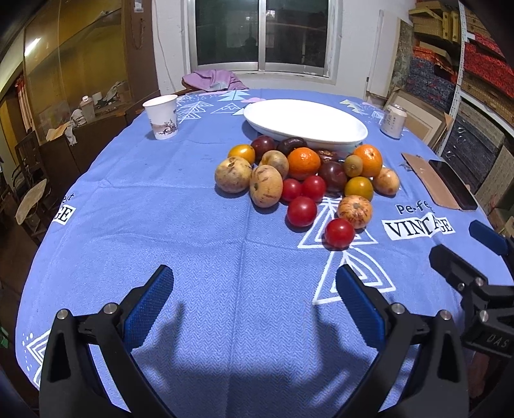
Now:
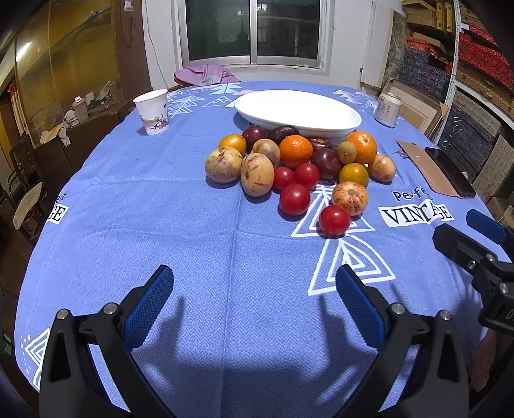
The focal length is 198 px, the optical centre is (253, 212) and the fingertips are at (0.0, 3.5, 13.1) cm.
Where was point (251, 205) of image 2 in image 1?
[260, 215]
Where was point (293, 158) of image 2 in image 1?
[301, 170]
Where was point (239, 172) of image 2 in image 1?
[248, 183]
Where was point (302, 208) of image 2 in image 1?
[309, 220]
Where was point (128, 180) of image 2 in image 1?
[137, 185]
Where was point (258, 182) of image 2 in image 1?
[267, 193]
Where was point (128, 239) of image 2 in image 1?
[137, 244]
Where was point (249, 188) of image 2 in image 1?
[258, 199]
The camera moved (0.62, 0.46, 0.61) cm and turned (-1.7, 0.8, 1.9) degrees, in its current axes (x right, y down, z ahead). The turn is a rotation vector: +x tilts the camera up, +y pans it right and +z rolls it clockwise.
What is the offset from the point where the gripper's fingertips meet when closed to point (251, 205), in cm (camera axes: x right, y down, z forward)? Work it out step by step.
Same point in image 1: (260, 215)
Lens distortion: small
Corrected for the turn = (260, 215) rotated by (1.7, -0.8, -1.9) degrees = (257, 209)
Shift in x = 257 - 251 = 6 px, too small to triangulate
Depth by eye ≈ 21.3 cm
Right of the camera = (x - centre x) · depth / focal length = (251 - 253) · 21.3 / 198 = -0.2 cm
Down from the camera = (y - centre y) · depth / focal length = (205 - 212) · 21.3 / 198 = -0.8 cm
Offset = (right, down, depth) - fingertips = (-0.2, -0.8, 21.3) - (0.0, 3.5, 13.1) = (-0.2, -4.3, 8.2) cm
Would the fingertips close on that exact spot? no
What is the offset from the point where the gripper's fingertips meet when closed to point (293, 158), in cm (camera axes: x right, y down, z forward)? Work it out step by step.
Same point in image 1: (301, 170)
Lens distortion: small
Corrected for the turn = (301, 170) rotated by (1.7, -0.8, -1.9) degrees = (297, 162)
Shift in x = 297 - 293 = 4 px, too small to triangulate
Depth by eye ≈ 23.1 cm
Right of the camera ≈ 4.8 cm
Down from the camera ≈ -6.5 cm
Offset = (right, down, depth) - fingertips = (4.8, -6.5, 23.1) - (0.0, 3.5, 13.1) = (4.8, -10.0, 10.0) cm
Would the fingertips close on that exact spot? no
